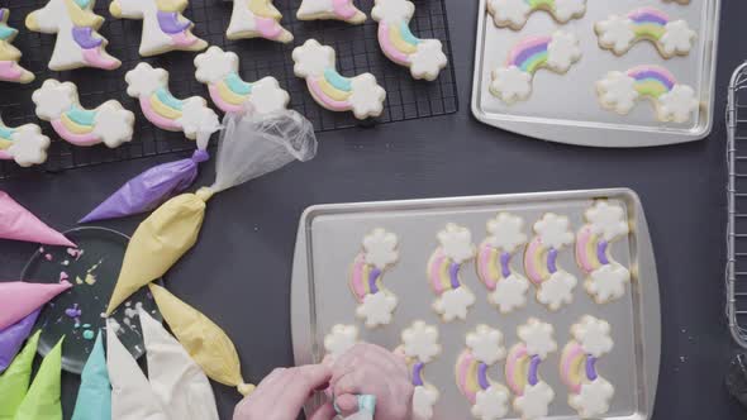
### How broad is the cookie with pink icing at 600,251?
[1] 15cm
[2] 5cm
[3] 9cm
2

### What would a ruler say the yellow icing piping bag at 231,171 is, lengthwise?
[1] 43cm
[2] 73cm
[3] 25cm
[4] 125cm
3

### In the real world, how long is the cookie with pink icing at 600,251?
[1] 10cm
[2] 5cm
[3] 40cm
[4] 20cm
1

